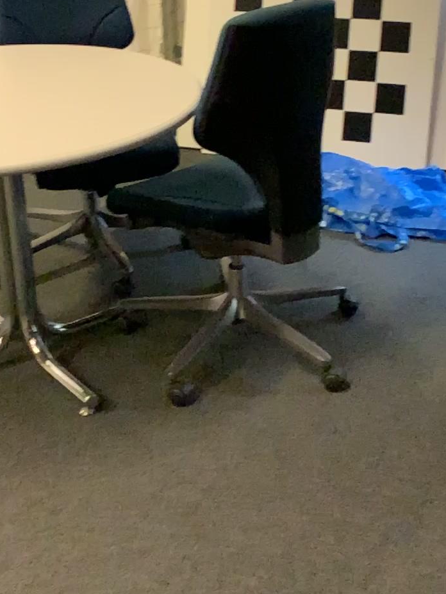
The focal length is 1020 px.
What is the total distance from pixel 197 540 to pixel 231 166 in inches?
38.5

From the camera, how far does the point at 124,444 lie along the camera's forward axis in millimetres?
2444

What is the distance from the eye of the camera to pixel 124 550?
6.99 ft

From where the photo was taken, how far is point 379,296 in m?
3.06

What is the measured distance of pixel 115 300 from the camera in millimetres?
2981

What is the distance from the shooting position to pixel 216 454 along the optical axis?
241 centimetres

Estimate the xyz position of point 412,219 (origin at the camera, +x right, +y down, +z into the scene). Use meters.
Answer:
(0.64, -0.26, 3.40)

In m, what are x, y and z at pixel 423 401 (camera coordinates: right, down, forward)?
(0.50, 0.26, 2.56)

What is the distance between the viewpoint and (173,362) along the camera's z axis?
2.73 m

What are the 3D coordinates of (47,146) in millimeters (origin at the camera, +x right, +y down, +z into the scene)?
(-361, -310, 2110)

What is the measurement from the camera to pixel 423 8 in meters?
3.79

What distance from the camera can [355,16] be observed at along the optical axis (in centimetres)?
382

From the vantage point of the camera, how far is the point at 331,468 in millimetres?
2349
